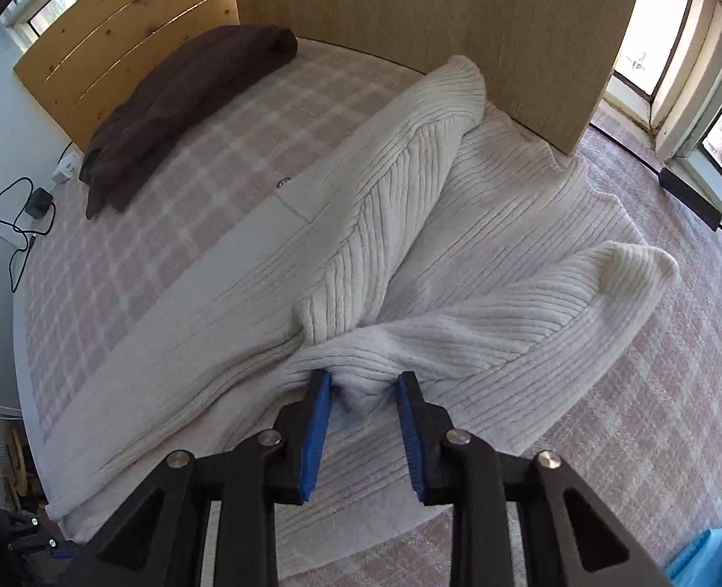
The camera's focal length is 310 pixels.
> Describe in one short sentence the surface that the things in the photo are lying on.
They are lying on a soft-looking surface covered in pale pinkish-brown checked fabric, like a bed.
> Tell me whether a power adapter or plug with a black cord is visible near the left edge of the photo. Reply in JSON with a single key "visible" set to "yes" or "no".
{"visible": "yes"}
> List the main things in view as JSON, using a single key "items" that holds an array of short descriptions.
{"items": ["cream ribbed knit fabric", "dark brown folded cloth", "checked fabric surface", "wooden slatted panel", "flat wooden board", "black power adapter and cord", "black rod-like object with a thick end", "bright blue item in the corner", "window frames", "black gripper with blue finger pads"]}
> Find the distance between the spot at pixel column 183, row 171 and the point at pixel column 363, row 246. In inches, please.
They're about 8.4 inches apart.
